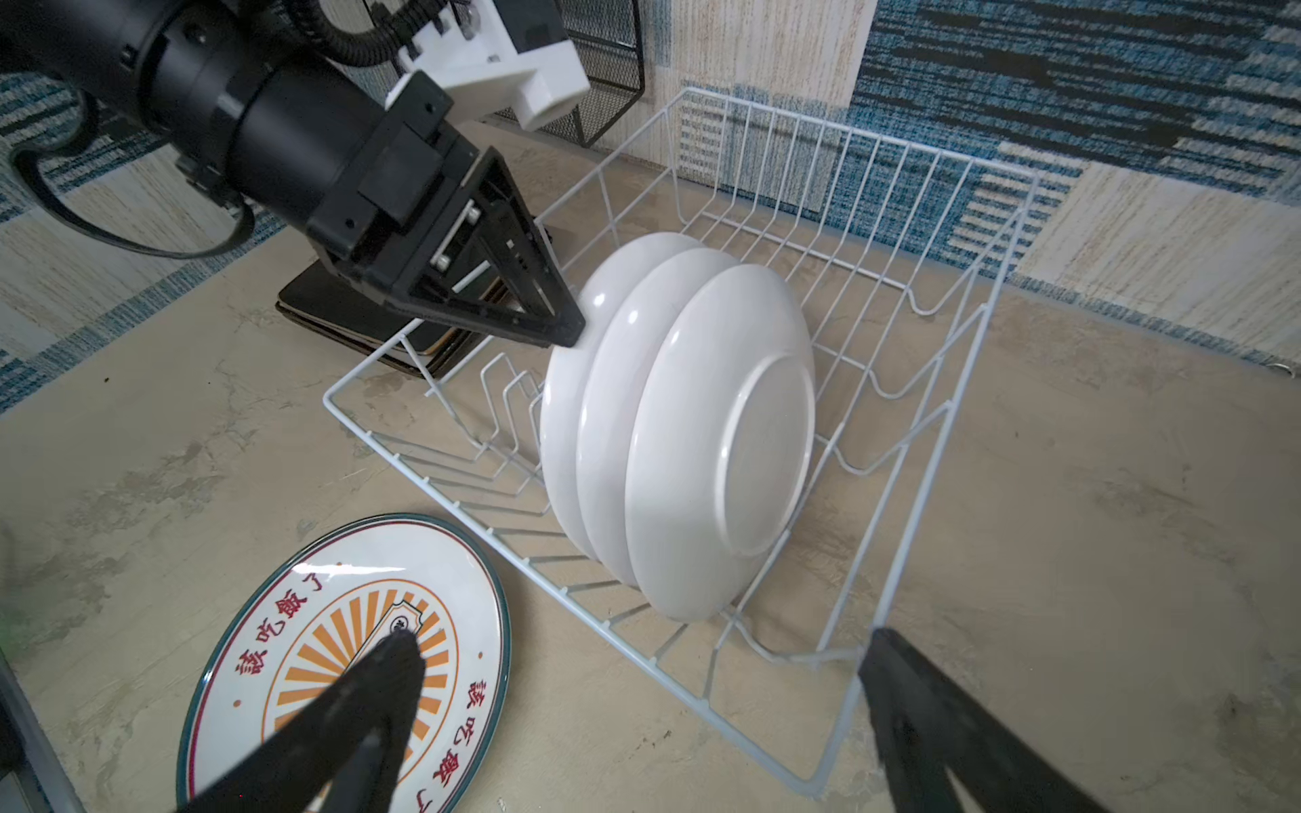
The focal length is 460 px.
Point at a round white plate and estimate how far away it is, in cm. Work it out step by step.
Pixel: (657, 300)
Opposite edges: (592, 543), (684, 251)
Apparent size = √((684 − 592)² + (543 − 251)²) = 306 px
True size ≈ 14.6 cm
Distance = focal length × true size ÷ apparent size = 460 × 14.6 ÷ 306 = 21.9 cm
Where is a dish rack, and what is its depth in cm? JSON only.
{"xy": [734, 159], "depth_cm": 56.9}
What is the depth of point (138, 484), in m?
0.400
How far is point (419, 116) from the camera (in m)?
0.150
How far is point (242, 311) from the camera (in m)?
0.514
